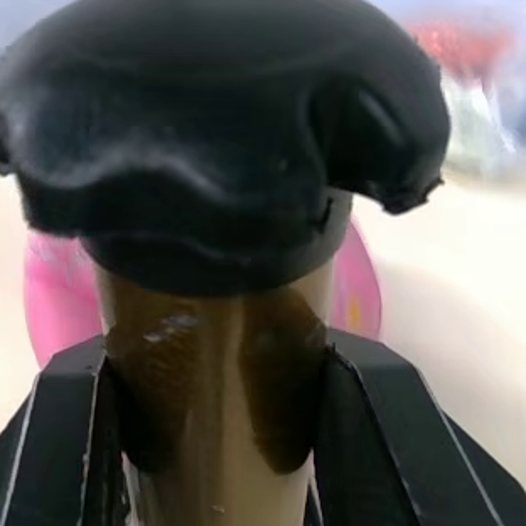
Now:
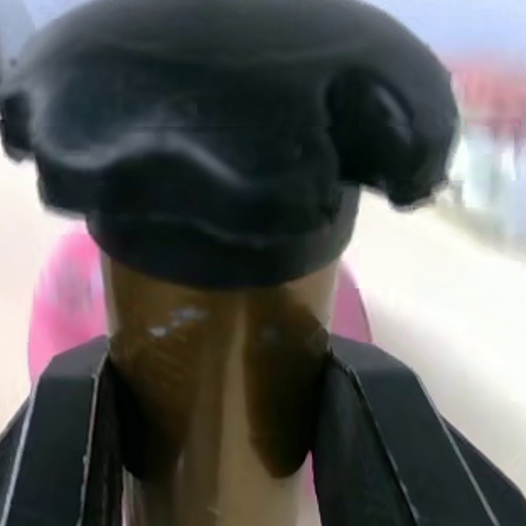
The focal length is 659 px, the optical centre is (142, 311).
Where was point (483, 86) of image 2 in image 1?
[450, 40]
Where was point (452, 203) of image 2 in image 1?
hidden
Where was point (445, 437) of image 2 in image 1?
on the gripper
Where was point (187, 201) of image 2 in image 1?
on the gripper
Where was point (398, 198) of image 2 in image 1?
on the gripper
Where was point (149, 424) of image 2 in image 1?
on the gripper
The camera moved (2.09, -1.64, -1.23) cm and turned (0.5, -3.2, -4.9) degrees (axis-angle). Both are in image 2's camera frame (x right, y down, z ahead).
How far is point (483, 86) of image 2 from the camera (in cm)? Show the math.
In image 1: (450, 40)
Lens distortion: too large to triangulate
Estimated depth ≈ 59.9 cm
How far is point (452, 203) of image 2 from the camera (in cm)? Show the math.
In image 1: hidden, so can't triangulate
Estimated depth ≈ 53.4 cm
